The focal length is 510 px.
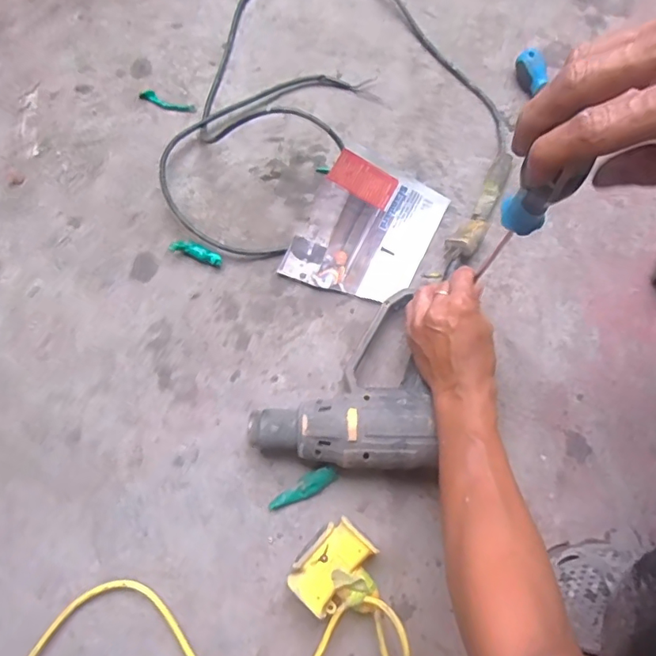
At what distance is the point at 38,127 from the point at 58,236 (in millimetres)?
144

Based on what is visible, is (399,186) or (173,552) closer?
(173,552)

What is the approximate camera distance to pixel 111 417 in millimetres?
540

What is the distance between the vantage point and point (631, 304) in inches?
22.68

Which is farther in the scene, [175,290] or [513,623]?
[175,290]

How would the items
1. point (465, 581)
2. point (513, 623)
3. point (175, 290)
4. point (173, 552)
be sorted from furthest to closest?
point (175, 290), point (173, 552), point (465, 581), point (513, 623)

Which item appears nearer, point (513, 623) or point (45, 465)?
point (513, 623)

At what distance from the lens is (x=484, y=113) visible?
63.1cm

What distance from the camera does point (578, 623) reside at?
47.1cm

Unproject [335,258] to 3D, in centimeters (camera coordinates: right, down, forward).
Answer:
(0.8, -8.1, 59.4)

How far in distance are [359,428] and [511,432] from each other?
7.09 inches

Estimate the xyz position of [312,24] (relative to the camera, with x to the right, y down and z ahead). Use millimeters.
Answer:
(-19, -385, 649)

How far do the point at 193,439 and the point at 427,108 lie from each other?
1.571 feet

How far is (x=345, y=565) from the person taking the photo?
0.481 metres

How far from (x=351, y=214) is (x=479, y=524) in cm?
36.3

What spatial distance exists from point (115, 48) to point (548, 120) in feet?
1.943

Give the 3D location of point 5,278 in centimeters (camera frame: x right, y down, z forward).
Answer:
(-35.9, -5.6, 57.2)

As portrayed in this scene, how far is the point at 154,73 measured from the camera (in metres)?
0.634

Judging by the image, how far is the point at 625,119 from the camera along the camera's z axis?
0.725 feet

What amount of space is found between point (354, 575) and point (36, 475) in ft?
1.109

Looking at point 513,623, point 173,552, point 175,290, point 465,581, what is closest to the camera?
point 513,623

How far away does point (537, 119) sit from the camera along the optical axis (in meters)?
0.254

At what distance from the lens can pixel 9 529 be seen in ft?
1.716
